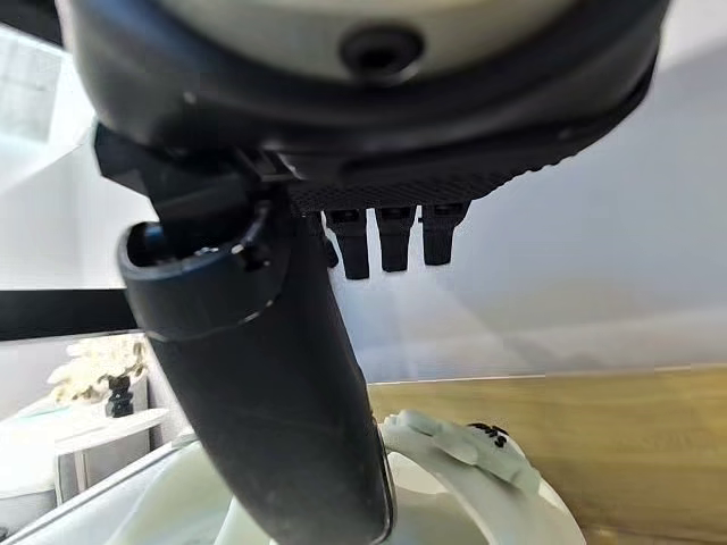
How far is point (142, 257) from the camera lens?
0.066 metres

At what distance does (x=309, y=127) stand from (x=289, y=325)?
0.117 feet

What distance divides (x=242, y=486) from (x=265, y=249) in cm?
6.4

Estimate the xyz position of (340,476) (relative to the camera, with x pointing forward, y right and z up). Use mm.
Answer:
(86, -5, -48)

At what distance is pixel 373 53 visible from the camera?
0.047 m

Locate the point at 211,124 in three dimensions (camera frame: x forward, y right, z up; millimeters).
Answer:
(52, -23, 24)

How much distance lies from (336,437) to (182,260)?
0.051 m

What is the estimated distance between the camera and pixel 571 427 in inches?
7.61

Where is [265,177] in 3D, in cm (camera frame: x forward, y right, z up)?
(6.0, -1.7, 1.9)

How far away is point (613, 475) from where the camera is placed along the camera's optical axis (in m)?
0.178

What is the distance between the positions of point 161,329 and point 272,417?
0.028 m

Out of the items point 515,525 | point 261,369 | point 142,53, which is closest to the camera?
point 142,53

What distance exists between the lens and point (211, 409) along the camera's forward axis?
0.244 ft

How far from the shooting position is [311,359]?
0.236ft

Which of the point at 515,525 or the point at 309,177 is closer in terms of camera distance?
the point at 309,177

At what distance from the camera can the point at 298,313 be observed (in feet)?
0.224

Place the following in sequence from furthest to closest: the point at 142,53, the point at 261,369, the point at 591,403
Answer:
1. the point at 591,403
2. the point at 261,369
3. the point at 142,53

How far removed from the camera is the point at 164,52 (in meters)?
0.046

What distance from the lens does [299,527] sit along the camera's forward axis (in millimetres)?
94

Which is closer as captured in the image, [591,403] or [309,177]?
[309,177]

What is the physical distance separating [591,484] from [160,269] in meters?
0.229
